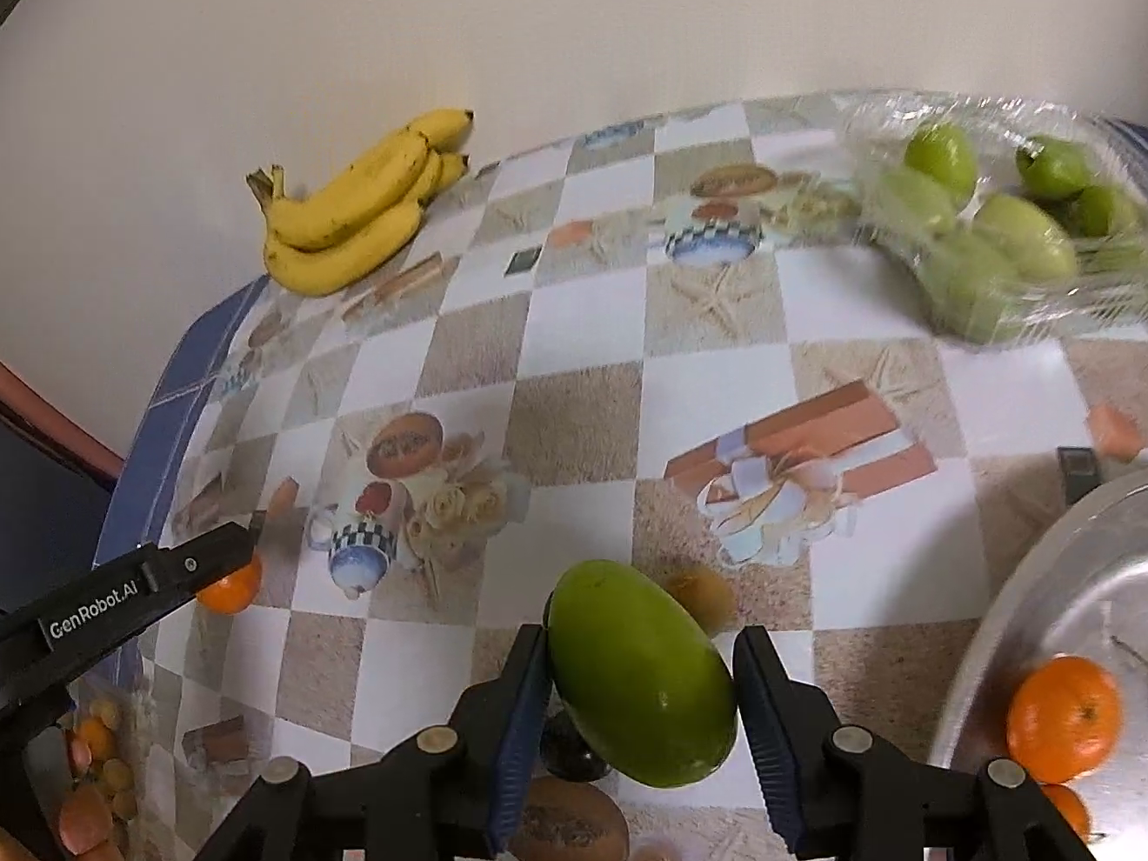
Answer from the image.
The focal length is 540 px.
Question: If the orange located at 230,586 drifted to the left in the image, would it gain clearance from the brown kiwi?
Answer: Yes.

Question: If every pixel's x is replaced by the image width minus x, which side of the dark fruit located at 573,754 does the orange located at 230,586 land on, right or left?
Answer: Right.

Question: Tearing strips off a print of this image starting at its bottom, which of the dark fruit located at 573,754 or the orange located at 230,586 is torn away first?
Answer: The dark fruit.

